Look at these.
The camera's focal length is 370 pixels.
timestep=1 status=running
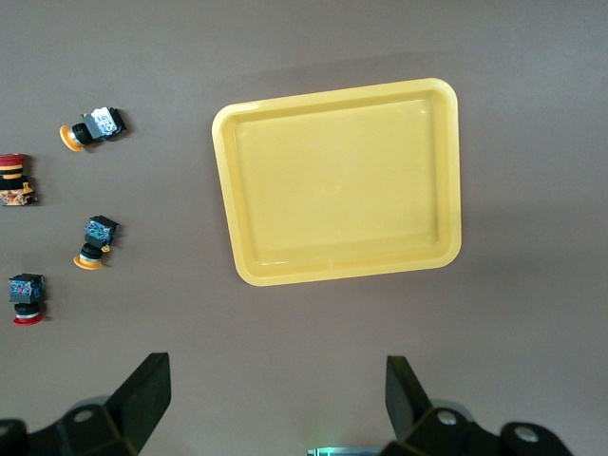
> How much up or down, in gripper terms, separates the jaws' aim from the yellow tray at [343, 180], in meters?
up: 0.087
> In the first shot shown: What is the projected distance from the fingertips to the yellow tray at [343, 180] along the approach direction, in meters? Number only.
0.389
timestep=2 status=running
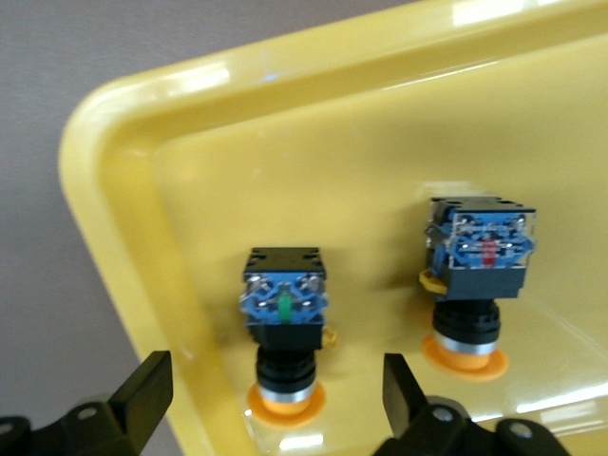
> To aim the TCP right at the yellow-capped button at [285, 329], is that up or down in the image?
up
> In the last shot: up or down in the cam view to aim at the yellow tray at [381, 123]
up
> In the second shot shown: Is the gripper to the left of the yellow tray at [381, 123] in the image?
Yes.
